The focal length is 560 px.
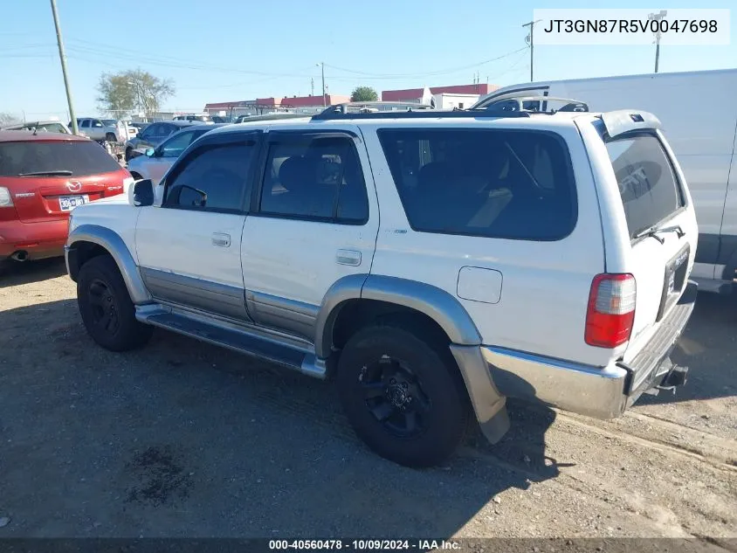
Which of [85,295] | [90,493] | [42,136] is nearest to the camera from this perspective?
[90,493]

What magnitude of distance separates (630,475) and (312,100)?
48260mm

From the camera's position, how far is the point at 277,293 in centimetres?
353

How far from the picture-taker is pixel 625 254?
2.39 meters

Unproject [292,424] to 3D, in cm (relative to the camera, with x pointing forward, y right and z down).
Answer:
(368, -50, 96)

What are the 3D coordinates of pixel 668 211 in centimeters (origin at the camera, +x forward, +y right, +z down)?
(326, 173, -37)

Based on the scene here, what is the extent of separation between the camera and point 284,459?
10.8 ft

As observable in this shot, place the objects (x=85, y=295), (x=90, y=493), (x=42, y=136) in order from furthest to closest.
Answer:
(x=42, y=136) > (x=85, y=295) > (x=90, y=493)

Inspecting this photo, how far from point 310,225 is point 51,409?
2299 millimetres

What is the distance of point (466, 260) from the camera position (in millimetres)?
2707

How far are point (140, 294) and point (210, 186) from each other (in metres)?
1.14

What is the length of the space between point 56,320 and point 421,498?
4329 mm

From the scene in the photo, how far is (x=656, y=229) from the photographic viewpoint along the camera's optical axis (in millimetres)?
2876

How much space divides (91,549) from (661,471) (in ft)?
9.73

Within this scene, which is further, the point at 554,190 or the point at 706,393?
the point at 706,393

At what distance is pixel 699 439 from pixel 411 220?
7.35ft

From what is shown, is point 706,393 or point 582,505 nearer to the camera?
point 582,505

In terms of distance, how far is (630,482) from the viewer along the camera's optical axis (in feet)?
9.95

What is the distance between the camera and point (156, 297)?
444 cm

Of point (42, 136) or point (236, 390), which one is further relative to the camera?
point (42, 136)

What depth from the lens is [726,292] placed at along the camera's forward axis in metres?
4.91

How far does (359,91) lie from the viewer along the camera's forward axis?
59344mm

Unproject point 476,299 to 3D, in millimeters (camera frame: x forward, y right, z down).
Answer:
(2689, 514, 108)
